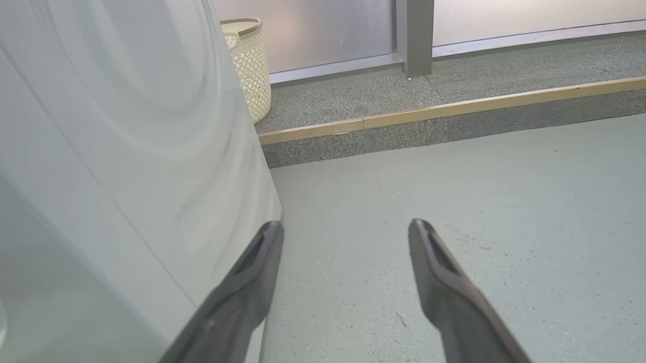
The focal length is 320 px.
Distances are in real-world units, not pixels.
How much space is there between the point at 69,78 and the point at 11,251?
5.18 inches

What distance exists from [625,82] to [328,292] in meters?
1.03

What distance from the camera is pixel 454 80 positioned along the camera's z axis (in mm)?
1017

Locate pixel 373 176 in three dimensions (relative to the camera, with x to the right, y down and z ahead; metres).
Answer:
(0.143, -0.013, 0.902)

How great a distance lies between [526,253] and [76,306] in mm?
700

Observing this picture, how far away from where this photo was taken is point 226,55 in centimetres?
56.3

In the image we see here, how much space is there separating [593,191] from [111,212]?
0.92m

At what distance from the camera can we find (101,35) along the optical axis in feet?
0.93

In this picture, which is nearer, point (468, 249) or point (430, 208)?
point (468, 249)

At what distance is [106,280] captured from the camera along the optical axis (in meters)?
0.26

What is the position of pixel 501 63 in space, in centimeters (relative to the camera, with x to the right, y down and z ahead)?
(61.0, -40.5, 105.3)

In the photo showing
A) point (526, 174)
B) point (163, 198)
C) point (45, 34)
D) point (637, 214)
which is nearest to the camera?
point (45, 34)

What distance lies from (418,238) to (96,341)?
1.117 ft

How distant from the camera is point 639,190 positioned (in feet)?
2.21

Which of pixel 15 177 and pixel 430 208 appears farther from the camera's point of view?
pixel 430 208

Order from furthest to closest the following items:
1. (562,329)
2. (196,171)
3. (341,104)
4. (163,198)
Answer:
(341,104), (562,329), (196,171), (163,198)

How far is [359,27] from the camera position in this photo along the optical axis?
3.539 feet

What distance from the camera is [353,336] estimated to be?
550 mm

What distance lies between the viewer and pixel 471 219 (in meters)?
0.71

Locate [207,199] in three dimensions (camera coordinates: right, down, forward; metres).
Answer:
(-0.156, 0.024, 0.443)

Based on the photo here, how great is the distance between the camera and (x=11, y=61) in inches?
8.01

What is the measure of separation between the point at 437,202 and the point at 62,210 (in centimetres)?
71.4

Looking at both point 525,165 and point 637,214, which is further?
point 525,165
